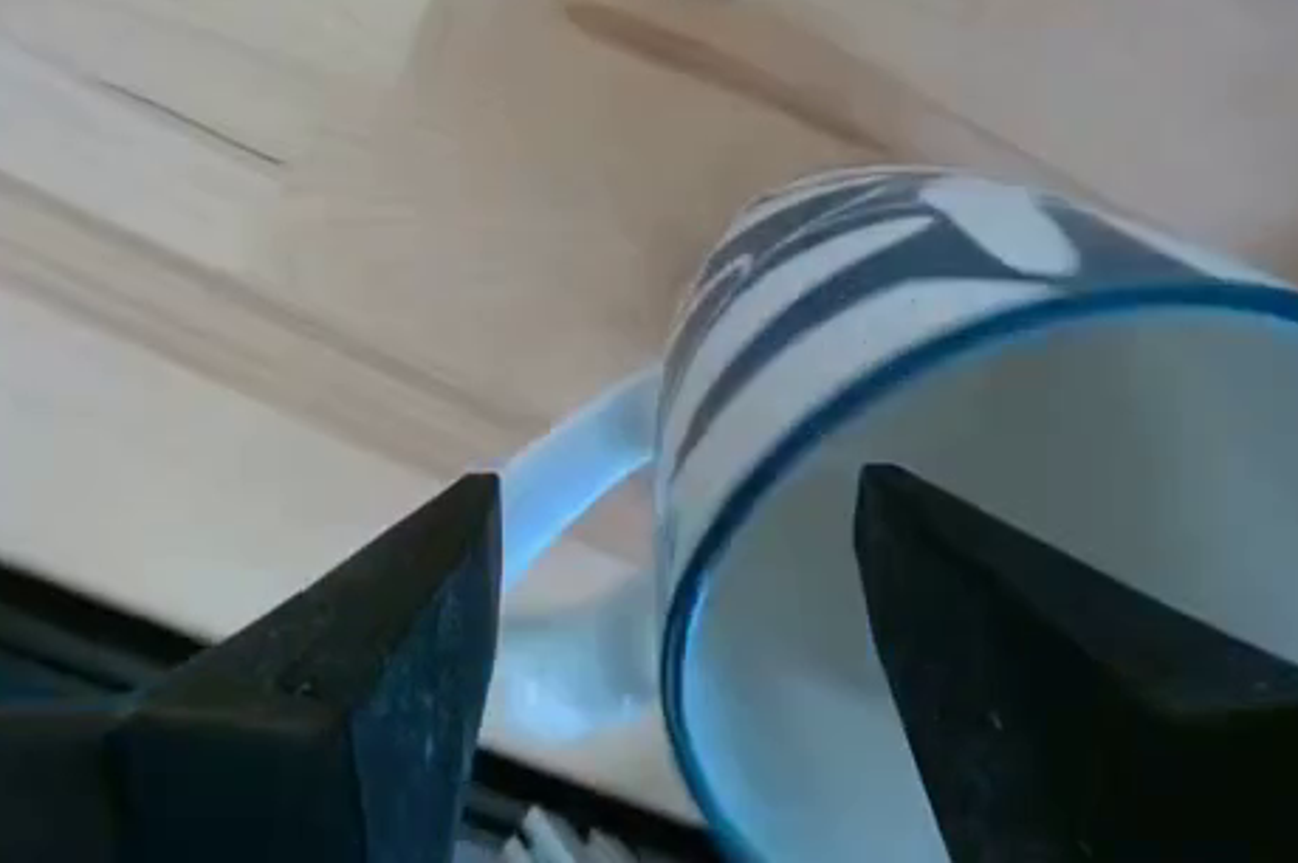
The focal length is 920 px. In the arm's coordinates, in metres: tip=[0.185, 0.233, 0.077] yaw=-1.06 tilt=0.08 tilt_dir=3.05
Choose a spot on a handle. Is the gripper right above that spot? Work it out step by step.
Handle: pixel (574, 664)
Spot straight below the gripper: (682, 514)
Gap right in the image ≈ -0.019 m
Gap up in the image ≈ -0.102 m
Image right, in the arm's axes = (cos(yaw), sin(yaw)) = (cos(-1.06), sin(-1.06)) = (0.489, -0.872)
Image up, in the arm's axes = (-sin(yaw), cos(yaw)) = (0.872, 0.489)
Move = gap right × image right + gap up × image up = -0.019 × (0.489, -0.872) + (-0.102) × (0.872, 0.489) = (-0.098, -0.033) m
Goal = tip + move = (0.185, 0.233) + (-0.098, -0.033) = (0.087, 0.200) m
Length of the move = √((-0.098)² + (-0.033)²) = 0.103 m
Lined up (within 0.02 m)? 0.103 ≥ 0.02, so no
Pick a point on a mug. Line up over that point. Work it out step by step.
Mug: pixel (943, 325)
Spot straight below the gripper: (682, 514)
Gap right in the image ≈ 0.021 m
Gap up in the image ≈ 0.032 m
Image right, in the arm's axes = (cos(yaw), sin(yaw)) = (cos(-1.06), sin(-1.06)) = (0.489, -0.872)
Image up, in the arm's axes = (-sin(yaw), cos(yaw)) = (0.872, 0.489)
Move = gap right × image right + gap up × image up = 0.021 × (0.489, -0.872) + 0.032 × (0.872, 0.489) = (0.038, -0.003) m
Goal = tip + move = (0.185, 0.233) + (0.038, -0.003) = (0.223, 0.230) m
Length of the move = √(0.038² + (-0.003)²) = 0.038 m
Lined up to begin with (within 0.02 m)? 0.038 ≥ 0.02, so no
